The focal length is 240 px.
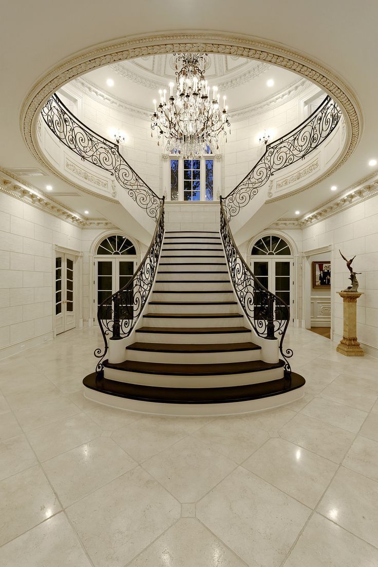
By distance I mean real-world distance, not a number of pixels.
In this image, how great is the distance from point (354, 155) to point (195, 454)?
473 centimetres

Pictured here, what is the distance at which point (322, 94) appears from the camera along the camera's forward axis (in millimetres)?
6797

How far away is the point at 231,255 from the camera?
5.20m

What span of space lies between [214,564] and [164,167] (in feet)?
30.5

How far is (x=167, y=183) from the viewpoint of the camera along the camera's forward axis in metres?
8.55

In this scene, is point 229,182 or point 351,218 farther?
point 229,182

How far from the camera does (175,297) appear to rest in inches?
173

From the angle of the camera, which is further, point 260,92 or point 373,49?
point 260,92

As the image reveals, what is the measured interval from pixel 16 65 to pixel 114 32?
3.50ft

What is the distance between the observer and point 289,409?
102 inches

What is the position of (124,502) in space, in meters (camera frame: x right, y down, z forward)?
(-0.40, 1.37, 1.48)

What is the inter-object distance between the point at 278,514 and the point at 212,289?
11.4 ft

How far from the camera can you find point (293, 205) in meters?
6.02

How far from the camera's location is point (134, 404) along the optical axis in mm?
2523

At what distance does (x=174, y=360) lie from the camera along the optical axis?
3.02m

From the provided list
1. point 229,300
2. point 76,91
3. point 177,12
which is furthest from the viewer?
point 76,91

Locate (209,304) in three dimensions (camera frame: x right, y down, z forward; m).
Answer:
(0.34, 0.35, 4.03)

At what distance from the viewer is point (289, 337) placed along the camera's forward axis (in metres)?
6.23

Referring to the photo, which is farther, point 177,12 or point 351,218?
point 351,218

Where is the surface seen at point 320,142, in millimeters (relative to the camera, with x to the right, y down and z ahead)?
(2528, -2716, 4578)

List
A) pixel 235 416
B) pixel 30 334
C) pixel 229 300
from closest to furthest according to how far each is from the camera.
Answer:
1. pixel 235 416
2. pixel 229 300
3. pixel 30 334

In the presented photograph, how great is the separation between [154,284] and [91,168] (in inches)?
119

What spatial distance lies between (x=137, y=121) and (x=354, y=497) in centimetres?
1010
